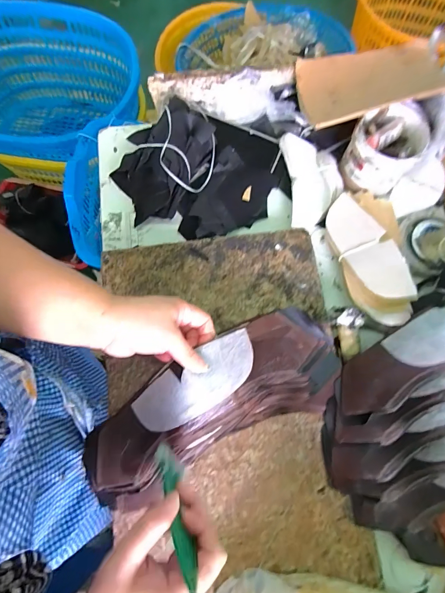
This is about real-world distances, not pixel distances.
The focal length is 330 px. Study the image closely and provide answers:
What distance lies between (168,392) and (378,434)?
0.804ft

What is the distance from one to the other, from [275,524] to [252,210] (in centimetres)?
41.6

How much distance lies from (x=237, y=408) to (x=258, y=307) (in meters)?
0.14

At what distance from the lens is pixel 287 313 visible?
414mm

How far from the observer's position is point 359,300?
1.454 feet

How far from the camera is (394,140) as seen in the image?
1.519 ft

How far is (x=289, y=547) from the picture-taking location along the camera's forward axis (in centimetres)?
37.5

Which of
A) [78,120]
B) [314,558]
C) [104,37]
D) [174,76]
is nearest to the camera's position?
[314,558]

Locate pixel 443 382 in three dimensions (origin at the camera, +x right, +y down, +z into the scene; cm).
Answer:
(25.3, 9.9, 36.9)

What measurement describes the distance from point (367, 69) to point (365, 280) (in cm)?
31.3

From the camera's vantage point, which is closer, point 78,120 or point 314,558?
point 314,558

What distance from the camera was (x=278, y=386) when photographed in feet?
1.26

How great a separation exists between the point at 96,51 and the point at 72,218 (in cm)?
74.5

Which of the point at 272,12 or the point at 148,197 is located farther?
the point at 272,12

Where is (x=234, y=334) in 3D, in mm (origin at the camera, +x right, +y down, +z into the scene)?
(14, 43, 374)

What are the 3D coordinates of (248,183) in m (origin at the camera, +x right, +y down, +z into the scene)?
(0.040, -0.173, 0.510)

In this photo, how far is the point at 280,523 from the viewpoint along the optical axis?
380 mm

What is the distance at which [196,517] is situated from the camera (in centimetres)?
26.8

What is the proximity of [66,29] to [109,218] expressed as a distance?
1.00m

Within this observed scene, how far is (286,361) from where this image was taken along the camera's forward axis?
0.39 m

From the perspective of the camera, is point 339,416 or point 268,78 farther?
point 268,78

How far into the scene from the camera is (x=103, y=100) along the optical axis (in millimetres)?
1291

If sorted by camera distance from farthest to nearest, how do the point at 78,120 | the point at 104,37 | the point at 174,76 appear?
the point at 78,120, the point at 104,37, the point at 174,76
